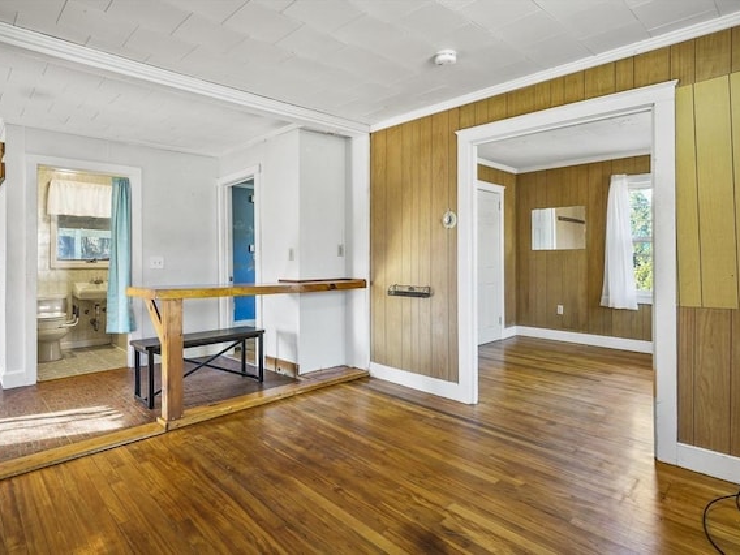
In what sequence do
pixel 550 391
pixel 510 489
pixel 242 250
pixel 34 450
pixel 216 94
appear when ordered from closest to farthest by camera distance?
pixel 510 489, pixel 34 450, pixel 216 94, pixel 550 391, pixel 242 250

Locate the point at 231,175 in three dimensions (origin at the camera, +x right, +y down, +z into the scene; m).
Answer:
(-1.59, -1.18, 5.12)

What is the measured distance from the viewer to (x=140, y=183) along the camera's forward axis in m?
4.79

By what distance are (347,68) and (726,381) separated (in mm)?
2907

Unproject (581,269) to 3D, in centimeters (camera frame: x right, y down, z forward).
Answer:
(286, -11, 591)

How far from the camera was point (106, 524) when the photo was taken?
78.6 inches

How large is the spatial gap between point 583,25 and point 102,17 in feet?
8.29

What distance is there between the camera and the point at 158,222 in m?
4.96

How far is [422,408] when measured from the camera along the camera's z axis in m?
3.46

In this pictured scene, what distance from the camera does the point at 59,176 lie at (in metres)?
5.59

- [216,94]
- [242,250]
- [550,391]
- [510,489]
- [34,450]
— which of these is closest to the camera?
[510,489]

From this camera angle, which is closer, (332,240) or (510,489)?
(510,489)

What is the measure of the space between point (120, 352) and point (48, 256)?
1514mm

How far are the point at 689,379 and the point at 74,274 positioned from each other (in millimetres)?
6588

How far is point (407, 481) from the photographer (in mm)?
2344

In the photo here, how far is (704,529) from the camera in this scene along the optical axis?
1.88 m

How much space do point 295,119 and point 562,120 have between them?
2101 mm

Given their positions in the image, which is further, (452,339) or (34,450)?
(452,339)

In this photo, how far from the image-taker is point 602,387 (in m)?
3.98

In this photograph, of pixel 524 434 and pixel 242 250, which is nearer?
pixel 524 434

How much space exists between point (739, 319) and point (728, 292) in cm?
15

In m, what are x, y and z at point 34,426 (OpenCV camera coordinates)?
(-2.31, 1.03, 3.10)

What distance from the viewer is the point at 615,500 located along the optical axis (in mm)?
2124
